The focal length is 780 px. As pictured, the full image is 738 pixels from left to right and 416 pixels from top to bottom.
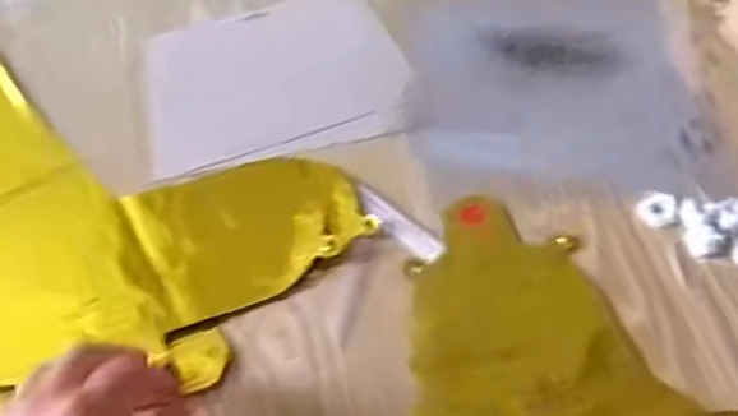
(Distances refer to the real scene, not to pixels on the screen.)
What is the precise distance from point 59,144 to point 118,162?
0.184ft

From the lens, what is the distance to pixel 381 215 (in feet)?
1.666

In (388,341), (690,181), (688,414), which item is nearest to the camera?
(688,414)

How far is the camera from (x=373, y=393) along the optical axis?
1.437ft

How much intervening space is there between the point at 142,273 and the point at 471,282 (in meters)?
0.208

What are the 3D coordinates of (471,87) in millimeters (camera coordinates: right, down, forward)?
(79, -93, 598)

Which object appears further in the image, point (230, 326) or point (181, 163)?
point (181, 163)

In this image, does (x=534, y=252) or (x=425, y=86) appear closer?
(x=534, y=252)

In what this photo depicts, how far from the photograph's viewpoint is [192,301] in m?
0.475

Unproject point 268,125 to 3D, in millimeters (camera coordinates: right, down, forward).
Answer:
(-77, -63, 594)

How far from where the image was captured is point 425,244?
498 mm

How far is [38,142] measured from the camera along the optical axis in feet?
1.938

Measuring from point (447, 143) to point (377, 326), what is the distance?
16.0 centimetres

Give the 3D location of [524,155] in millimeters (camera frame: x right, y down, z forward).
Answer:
(109, -37, 545)

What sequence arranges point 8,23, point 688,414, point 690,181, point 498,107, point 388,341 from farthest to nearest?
point 8,23
point 498,107
point 690,181
point 388,341
point 688,414

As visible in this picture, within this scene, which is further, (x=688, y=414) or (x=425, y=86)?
(x=425, y=86)

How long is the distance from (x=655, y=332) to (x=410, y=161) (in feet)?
0.653

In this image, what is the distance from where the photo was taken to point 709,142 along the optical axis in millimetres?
540

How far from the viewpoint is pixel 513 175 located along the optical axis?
1.749ft

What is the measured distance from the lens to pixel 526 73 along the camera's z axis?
0.598 m

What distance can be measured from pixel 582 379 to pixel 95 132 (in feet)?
1.323

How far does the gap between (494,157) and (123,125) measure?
0.288 meters

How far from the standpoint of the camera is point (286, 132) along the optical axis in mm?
586
